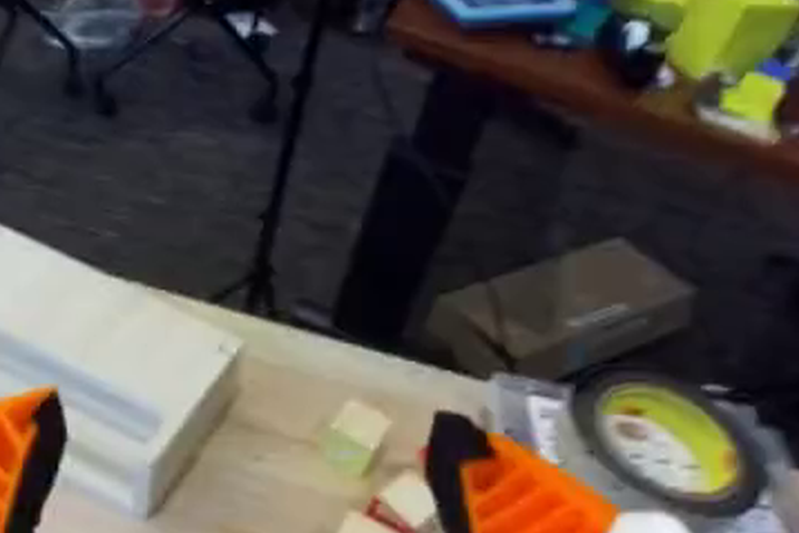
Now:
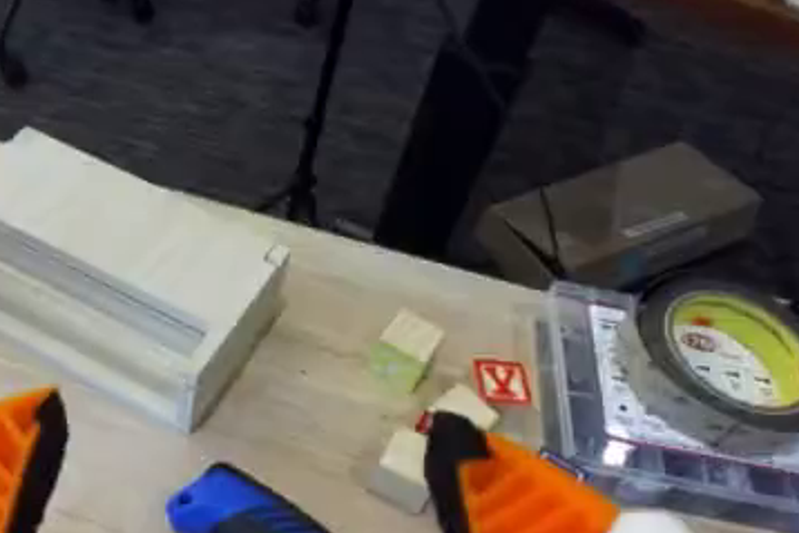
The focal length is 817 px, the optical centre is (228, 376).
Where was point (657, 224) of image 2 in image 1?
[598, 315]
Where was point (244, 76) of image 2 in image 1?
[204, 171]
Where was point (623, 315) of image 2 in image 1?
[560, 405]
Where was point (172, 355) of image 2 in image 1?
[129, 442]
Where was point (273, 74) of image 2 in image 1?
[232, 169]
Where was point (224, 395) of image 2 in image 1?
[179, 481]
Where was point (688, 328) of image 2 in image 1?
[620, 418]
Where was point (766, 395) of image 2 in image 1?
[695, 482]
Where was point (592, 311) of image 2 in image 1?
[531, 401]
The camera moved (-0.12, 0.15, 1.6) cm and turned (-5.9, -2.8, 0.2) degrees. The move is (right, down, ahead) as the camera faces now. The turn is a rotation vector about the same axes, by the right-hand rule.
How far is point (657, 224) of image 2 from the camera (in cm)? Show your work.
Same point in image 1: (598, 315)
Lens distortion: small
Corrected for the turn = (598, 315) rotated by (5.9, 2.8, -0.2) degrees = (652, 225)
Shift in x = 652 − 657 = -5 px, too small to triangulate
Depth by eye ≈ 181.3 cm
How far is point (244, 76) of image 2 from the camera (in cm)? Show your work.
Same point in image 1: (204, 171)
Lens distortion: small
Corrected for the turn = (204, 171) rotated by (5.9, 2.8, -0.2) degrees = (243, 79)
Shift in y = 79 − 76 = 3 px, too small to triangulate
Depth by eye ≈ 215.2 cm
